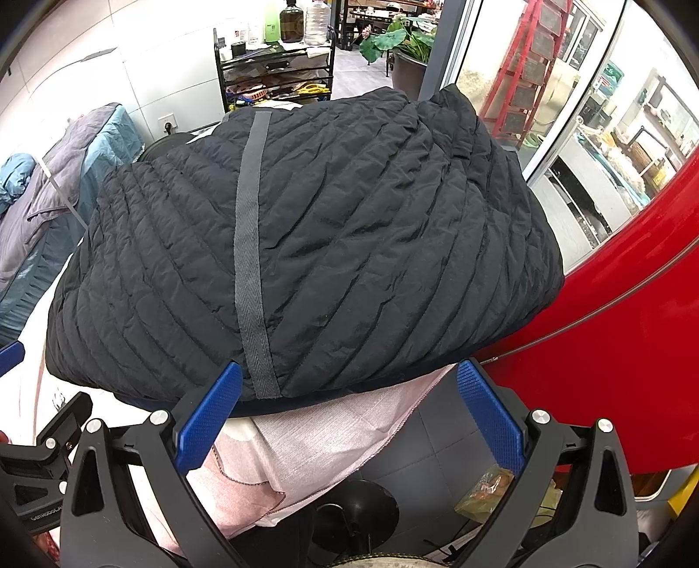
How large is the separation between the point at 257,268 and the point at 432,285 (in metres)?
0.104

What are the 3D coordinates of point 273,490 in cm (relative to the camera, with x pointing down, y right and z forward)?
(26.7, -9.5, 26.1)

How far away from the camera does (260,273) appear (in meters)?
0.148

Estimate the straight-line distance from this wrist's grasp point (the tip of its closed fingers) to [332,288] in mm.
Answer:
41

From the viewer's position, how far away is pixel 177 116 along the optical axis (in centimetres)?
95.8

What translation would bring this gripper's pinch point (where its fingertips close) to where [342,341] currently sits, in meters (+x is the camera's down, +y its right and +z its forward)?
(-0.004, -0.004, 0.020)

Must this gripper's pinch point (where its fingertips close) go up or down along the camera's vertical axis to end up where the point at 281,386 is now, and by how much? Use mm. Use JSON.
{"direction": "down", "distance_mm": 28}

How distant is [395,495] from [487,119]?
7.294 feet

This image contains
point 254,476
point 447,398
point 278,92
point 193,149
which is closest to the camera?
point 193,149

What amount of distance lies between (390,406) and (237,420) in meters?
0.200

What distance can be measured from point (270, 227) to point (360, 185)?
0.209ft

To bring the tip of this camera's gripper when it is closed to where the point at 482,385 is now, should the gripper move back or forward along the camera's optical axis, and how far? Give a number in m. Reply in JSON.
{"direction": "back", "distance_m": 0.043}

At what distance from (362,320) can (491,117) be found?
6.535ft

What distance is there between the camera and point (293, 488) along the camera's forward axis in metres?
0.277

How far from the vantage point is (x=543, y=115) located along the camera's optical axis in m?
1.331

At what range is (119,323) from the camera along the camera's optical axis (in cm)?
14.3

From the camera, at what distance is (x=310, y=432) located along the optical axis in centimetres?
29.8

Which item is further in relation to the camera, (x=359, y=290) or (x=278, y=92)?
(x=278, y=92)

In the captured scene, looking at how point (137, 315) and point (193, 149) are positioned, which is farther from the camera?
point (193, 149)

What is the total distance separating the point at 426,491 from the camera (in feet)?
2.673

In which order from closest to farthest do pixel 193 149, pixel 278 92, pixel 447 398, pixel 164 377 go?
pixel 164 377 < pixel 193 149 < pixel 278 92 < pixel 447 398

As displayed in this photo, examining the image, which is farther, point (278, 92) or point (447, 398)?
point (447, 398)

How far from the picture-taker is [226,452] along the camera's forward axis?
28.1 cm

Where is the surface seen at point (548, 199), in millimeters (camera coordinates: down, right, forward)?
(-398, 962, 978)

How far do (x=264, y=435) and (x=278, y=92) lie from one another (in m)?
0.831

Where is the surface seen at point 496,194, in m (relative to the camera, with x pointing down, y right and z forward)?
(-0.078, 0.131, 0.201)

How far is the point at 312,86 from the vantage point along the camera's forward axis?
0.659 m
